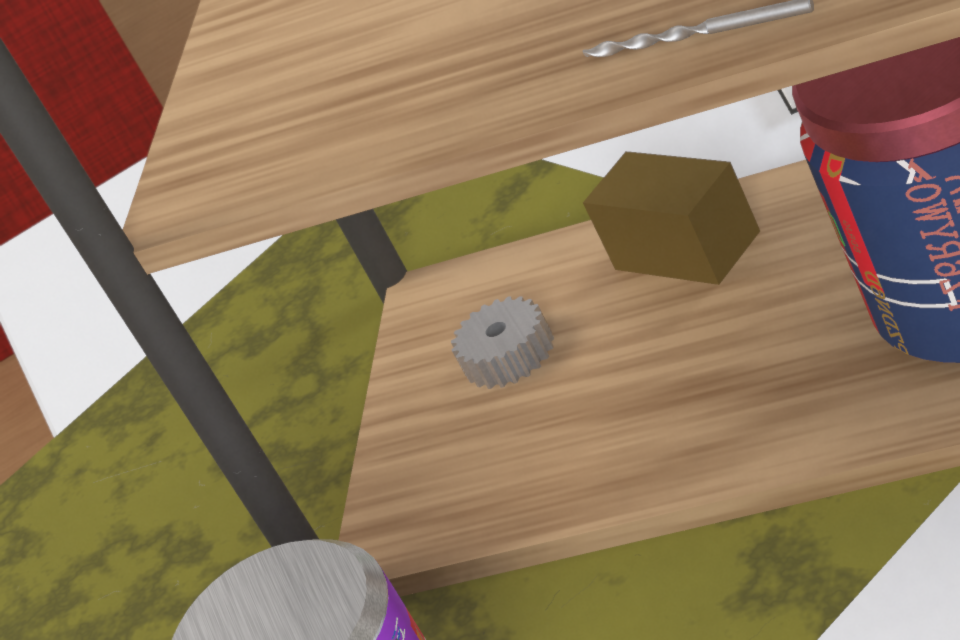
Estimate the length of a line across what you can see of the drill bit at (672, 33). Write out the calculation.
Actual span: about 7.0 cm
Opposite edges: (583, 53), (813, 3)
Span in the image = sqrt((813 - 583)^2 + (53 - 3)^2) = 235 px
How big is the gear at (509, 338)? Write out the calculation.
Actual span: about 3.5 cm
Opposite edges: (460, 365), (545, 319)
Span in the image = sqrt((545 - 460)^2 + (365 - 319)^2) = 97 px
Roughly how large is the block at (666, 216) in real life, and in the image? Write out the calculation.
Actual span: about 6.3 cm
Opposite edges: (586, 209), (758, 226)
Span in the image = sqrt((758 - 586)^2 + (226 - 209)^2) = 173 px
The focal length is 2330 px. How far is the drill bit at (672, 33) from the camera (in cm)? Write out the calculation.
Distance from the camera = focal length * actual span / span in the image = 2330 * 7.0 / 235 = 69.4 cm
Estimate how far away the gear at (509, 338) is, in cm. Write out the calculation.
Distance from the camera = focal length * actual span / span in the image = 2330 * 3.5 / 97 = 84.1 cm
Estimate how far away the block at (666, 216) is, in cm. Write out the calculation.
Distance from the camera = focal length * actual span / span in the image = 2330 * 6.3 / 173 = 84.8 cm
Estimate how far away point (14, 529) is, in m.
0.92
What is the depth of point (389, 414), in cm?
86.1
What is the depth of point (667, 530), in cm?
76.4
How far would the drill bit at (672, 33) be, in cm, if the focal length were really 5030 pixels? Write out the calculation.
Distance from the camera = focal length * actual span / span in the image = 5030 * 7.0 / 235 = 149.8 cm
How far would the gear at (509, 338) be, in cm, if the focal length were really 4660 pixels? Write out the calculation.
Distance from the camera = focal length * actual span / span in the image = 4660 * 3.5 / 97 = 168.1 cm
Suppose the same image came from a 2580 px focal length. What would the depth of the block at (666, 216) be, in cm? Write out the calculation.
Distance from the camera = focal length * actual span / span in the image = 2580 * 6.3 / 173 = 94.0 cm
